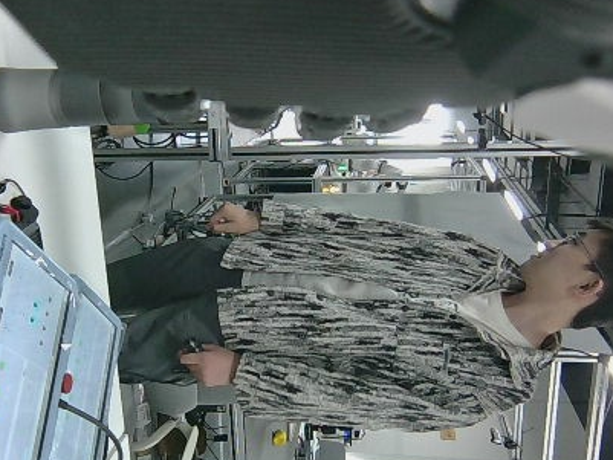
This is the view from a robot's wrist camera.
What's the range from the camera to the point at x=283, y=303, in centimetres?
~153.2 cm
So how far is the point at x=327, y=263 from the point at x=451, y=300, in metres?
~0.284 m
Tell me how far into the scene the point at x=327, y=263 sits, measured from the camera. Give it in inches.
~63.3 in
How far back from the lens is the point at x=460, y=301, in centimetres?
~151.6 cm
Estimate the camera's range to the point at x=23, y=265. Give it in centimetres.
~79.5 cm
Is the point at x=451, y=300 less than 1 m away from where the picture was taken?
no
